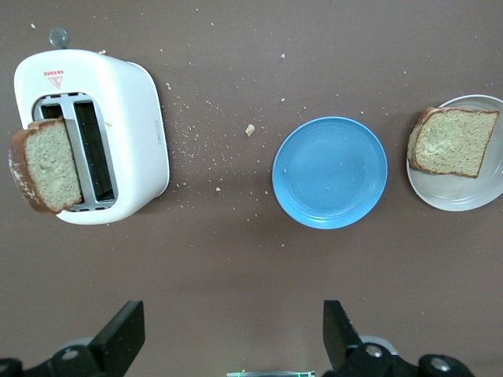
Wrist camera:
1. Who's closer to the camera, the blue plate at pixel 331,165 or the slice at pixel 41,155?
The slice.
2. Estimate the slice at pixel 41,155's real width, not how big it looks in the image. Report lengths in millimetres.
Around 75mm across.
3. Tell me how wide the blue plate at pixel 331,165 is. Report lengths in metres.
That'd be about 0.197m.
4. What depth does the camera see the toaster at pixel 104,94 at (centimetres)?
About 36.4cm.
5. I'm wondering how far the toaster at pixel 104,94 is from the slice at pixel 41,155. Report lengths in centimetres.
About 9.9cm apart.
